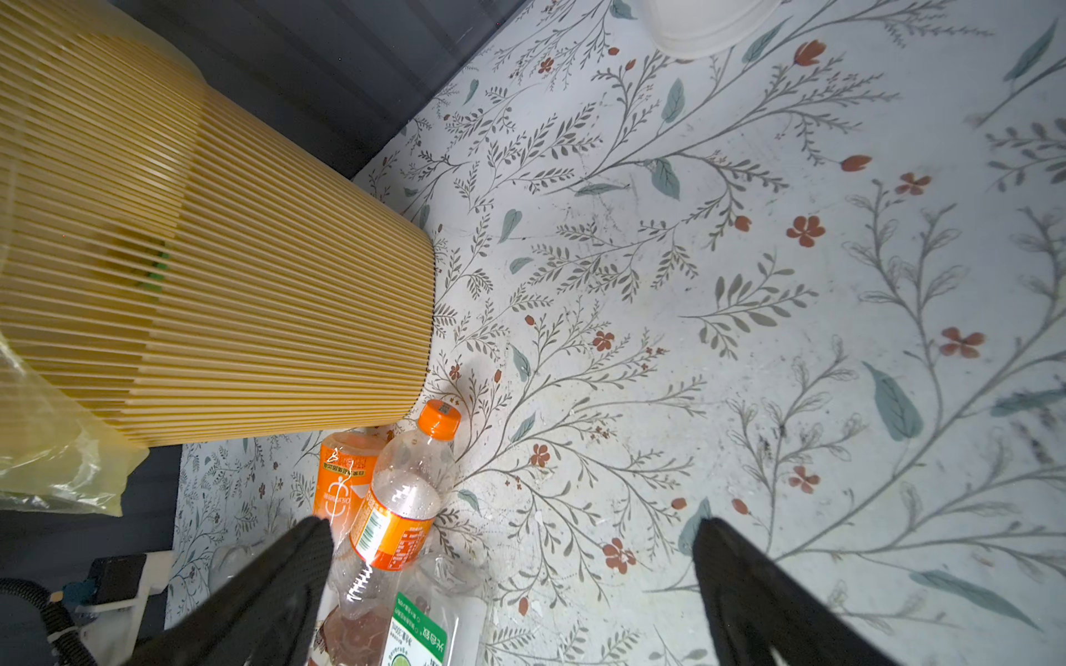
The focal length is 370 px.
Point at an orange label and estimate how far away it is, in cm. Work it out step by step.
Location: (386, 537)
Endpoints: (355, 520), (419, 551)
Span in the image = √((419 − 355)² + (551 − 520)²) = 71 px
Real span ≈ 5.2 cm
Depth = focal length × real span / span in the image = 370 × 5.2 / 71 = 27.1 cm
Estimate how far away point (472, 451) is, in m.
0.307
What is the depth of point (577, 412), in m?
0.263
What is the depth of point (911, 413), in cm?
17.1
